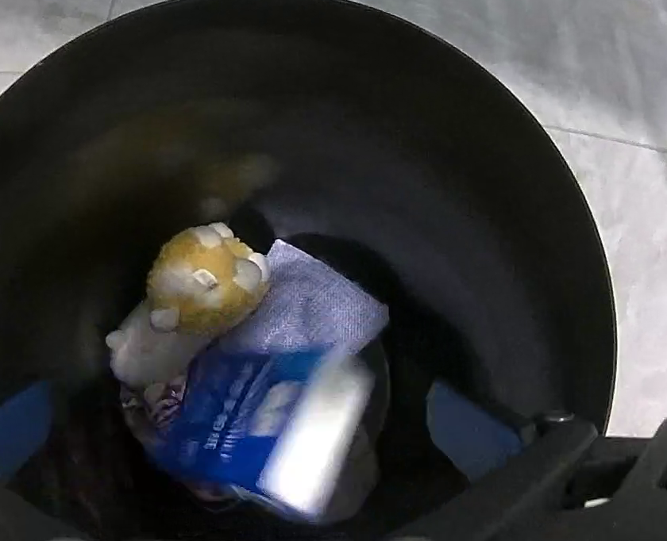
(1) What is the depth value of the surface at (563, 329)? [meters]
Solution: 0.193 meters
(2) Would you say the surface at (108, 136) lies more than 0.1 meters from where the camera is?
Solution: Yes
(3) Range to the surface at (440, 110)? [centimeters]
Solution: 21.0 centimeters
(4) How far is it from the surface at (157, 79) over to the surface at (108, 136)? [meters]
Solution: 0.033 meters
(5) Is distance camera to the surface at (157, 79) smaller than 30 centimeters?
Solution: Yes
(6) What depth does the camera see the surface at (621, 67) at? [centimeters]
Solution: 54.1 centimeters
